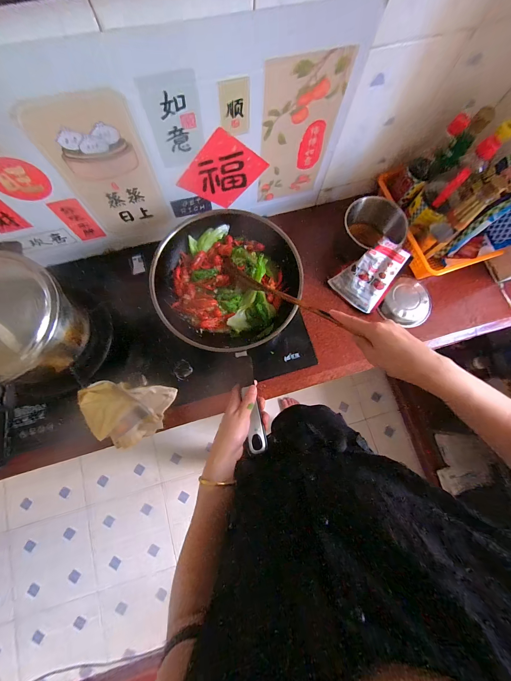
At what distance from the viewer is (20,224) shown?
0.545 m

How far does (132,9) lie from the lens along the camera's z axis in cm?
31.6

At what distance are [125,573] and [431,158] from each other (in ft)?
6.274

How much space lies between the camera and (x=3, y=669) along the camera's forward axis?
1112 millimetres

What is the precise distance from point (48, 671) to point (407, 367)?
6.315ft

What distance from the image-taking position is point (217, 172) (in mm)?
554

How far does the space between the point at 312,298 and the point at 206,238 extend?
31.5cm

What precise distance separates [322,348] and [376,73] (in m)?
0.534

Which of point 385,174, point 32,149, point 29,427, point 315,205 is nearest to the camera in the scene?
point 32,149

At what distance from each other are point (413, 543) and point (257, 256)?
0.539 metres

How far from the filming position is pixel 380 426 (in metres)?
1.416

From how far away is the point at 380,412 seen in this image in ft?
4.691

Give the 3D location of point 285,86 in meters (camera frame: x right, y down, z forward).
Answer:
(0.051, -0.430, 0.438)

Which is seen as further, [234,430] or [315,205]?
[315,205]

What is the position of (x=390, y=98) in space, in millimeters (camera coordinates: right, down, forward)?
(267, -477, 511)

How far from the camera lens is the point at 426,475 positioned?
129.5cm

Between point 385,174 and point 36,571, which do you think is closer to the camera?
point 385,174

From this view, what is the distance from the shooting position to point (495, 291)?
2.362 ft

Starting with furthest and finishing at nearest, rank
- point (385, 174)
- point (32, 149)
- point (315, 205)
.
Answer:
point (315, 205)
point (385, 174)
point (32, 149)

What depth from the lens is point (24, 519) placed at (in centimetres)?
125.6

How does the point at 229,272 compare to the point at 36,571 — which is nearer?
the point at 229,272

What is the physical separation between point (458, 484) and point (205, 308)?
4.574ft

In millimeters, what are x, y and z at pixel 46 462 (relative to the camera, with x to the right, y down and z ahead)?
(-504, 295, 625)
